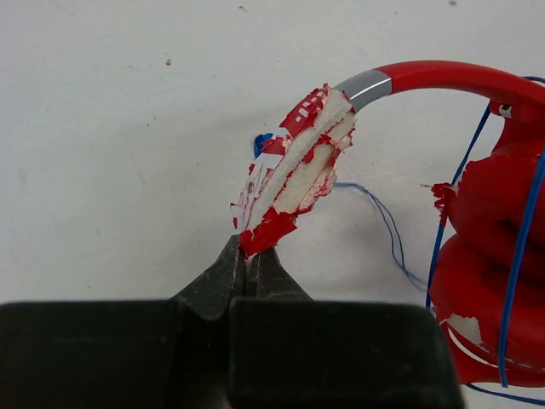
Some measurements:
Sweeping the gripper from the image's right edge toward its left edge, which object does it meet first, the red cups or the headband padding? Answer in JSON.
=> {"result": "the red cups"}
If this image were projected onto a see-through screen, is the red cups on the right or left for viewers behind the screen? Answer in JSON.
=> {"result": "left"}
